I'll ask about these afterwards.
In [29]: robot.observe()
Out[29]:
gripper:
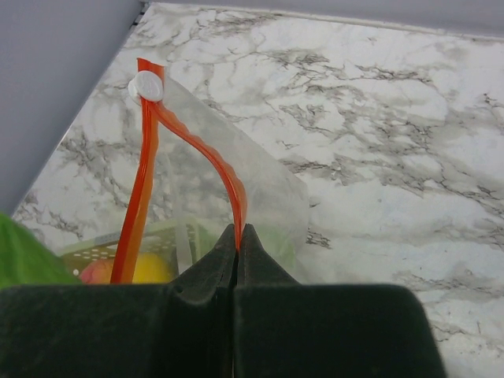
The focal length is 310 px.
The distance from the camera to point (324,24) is 48.7 centimetres.
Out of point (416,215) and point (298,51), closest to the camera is point (416,215).
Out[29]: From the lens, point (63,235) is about 51.6 centimetres away.
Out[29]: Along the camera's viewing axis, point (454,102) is 37.9 centimetres out.
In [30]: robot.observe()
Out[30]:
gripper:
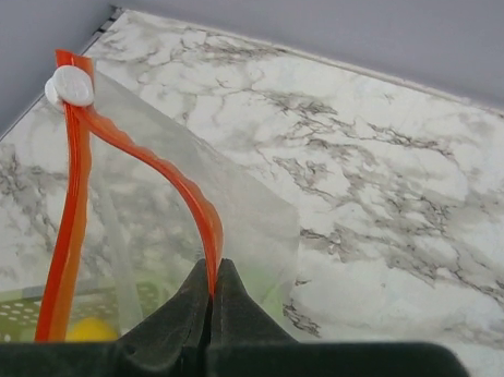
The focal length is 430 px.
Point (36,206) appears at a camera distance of 55.8 centimetres.
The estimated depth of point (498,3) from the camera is 43.1 centimetres.
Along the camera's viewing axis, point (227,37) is 66.7 centimetres out.
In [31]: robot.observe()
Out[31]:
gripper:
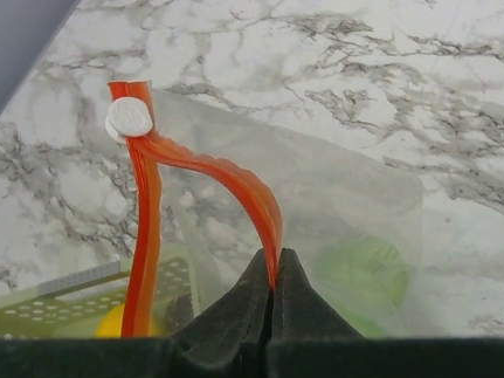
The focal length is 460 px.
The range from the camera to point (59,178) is 56.3 centimetres.
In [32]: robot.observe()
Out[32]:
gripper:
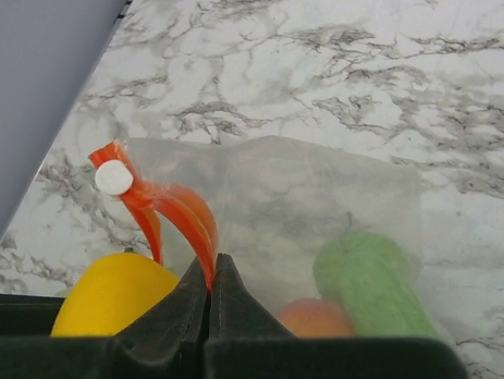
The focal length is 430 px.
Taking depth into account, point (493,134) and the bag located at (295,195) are 19.1 centimetres apart.
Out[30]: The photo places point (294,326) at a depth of 42.0 centimetres.
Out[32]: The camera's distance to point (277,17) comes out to 57.1 centimetres.
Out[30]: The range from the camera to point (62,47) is 74.2 centimetres.
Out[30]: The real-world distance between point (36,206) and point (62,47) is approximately 32.9 centimetres.
